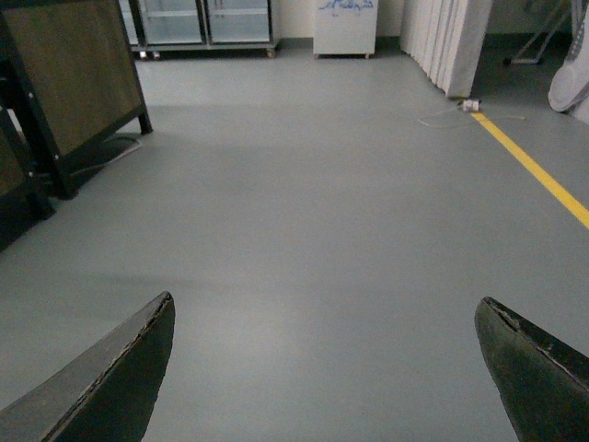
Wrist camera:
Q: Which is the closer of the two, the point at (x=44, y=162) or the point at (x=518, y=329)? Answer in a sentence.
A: In this photo, of the point at (x=44, y=162) and the point at (x=518, y=329), the one closer to the camera is the point at (x=518, y=329).
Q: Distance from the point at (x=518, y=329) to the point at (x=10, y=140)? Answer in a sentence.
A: The distance of the point at (x=10, y=140) from the point at (x=518, y=329) is about 135.2 cm.
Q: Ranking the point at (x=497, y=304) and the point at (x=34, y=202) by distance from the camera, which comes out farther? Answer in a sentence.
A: As for the point at (x=497, y=304) and the point at (x=34, y=202), the farther away is the point at (x=34, y=202).
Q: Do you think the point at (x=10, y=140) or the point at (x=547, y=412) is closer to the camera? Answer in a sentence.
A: Between the point at (x=10, y=140) and the point at (x=547, y=412), the one more in the foreground is the point at (x=547, y=412).
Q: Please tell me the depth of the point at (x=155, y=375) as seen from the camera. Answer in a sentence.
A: The distance between the lens and the point at (x=155, y=375) is 8.7 cm.
